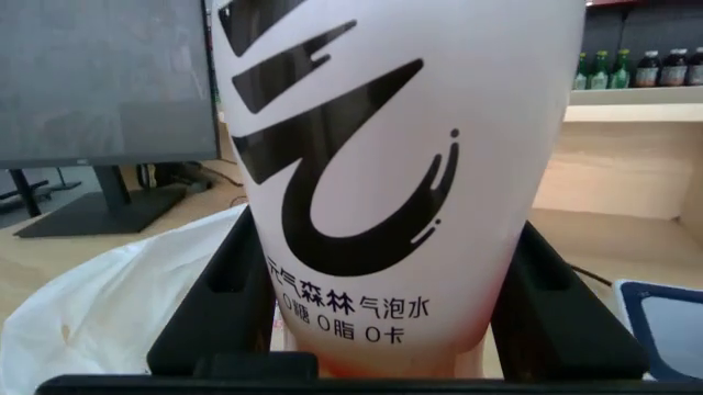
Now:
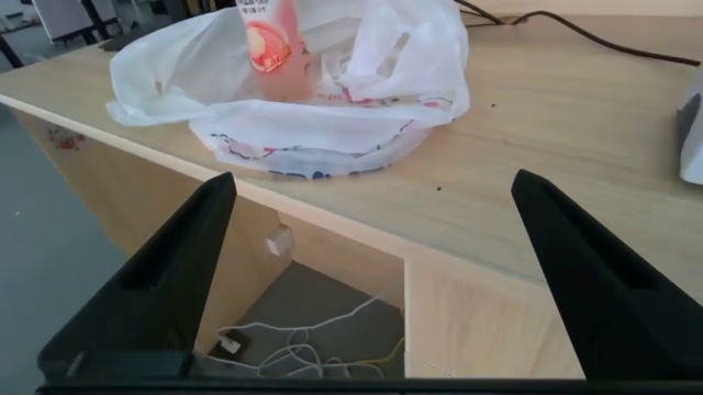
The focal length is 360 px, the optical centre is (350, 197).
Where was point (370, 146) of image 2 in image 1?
out of view
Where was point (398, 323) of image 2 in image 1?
out of view
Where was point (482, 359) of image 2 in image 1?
out of view
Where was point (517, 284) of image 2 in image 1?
out of view
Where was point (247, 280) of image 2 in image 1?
out of view
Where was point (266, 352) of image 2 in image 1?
out of view
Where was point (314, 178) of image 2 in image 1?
out of view
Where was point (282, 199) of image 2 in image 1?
out of view
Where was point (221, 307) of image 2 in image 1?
out of view
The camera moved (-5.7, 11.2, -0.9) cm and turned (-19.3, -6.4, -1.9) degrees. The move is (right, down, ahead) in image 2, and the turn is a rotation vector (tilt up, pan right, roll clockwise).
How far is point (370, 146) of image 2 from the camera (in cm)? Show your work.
Match in image 1: out of view, so can't triangulate
Depth ≈ 24.7 cm
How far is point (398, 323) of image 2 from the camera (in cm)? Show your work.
Match in image 1: out of view, so can't triangulate
Depth ≈ 110.6 cm
